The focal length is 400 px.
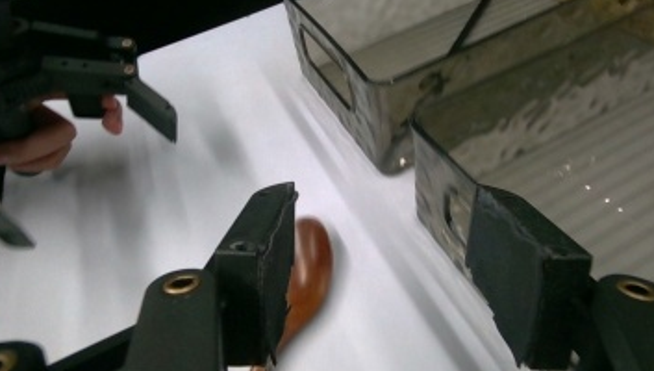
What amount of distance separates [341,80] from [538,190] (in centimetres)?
14.1

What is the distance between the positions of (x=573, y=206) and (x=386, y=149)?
11.2cm

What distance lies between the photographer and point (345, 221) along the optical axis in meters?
0.251

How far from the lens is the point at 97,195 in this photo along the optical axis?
12.34 inches

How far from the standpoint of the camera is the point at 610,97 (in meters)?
0.257

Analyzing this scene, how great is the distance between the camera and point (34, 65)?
0.767 ft

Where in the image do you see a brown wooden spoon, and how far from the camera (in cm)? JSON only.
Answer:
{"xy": [306, 268], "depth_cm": 21.3}

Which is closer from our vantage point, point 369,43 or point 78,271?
point 78,271

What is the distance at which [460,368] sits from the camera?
0.602 feet

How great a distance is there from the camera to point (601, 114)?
264mm

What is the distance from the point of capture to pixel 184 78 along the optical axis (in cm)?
39.8

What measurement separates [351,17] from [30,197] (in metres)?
0.300

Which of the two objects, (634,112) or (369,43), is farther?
(369,43)

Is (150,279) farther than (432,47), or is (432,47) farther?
(432,47)

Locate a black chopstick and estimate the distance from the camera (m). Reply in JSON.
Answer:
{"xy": [471, 21], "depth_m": 0.362}

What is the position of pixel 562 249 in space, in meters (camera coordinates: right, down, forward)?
(0.041, 0.011, 0.068)

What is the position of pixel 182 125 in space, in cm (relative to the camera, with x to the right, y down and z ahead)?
(-12.4, -5.2, 35.0)

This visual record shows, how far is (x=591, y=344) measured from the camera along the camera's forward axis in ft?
0.212

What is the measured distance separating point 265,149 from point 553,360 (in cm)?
26.0
